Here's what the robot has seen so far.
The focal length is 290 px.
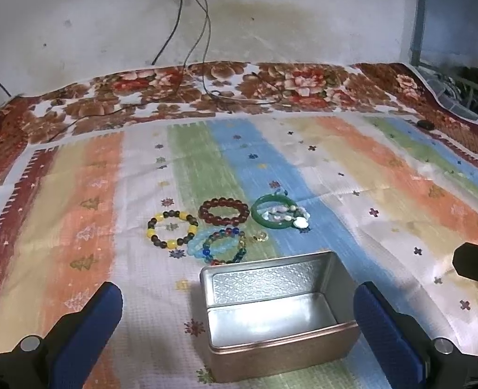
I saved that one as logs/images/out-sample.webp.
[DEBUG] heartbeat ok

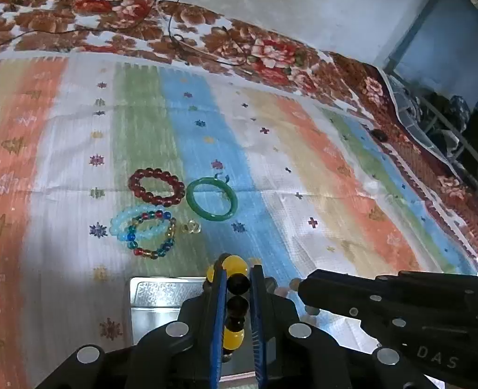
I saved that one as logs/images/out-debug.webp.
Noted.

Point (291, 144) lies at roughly 0.62 metres from the camera.
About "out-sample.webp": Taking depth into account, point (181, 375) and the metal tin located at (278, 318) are 0.12 metres apart.
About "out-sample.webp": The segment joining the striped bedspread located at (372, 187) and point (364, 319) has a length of 0.48 metres.
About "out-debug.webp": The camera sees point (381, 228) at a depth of 0.54 metres.
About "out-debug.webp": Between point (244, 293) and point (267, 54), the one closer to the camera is point (244, 293).
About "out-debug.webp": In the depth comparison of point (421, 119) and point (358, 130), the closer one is point (358, 130).
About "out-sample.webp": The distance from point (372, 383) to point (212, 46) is 1.20 metres.
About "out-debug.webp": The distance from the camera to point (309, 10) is 1.04 metres.
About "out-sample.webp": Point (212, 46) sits 1.08 metres from the camera.
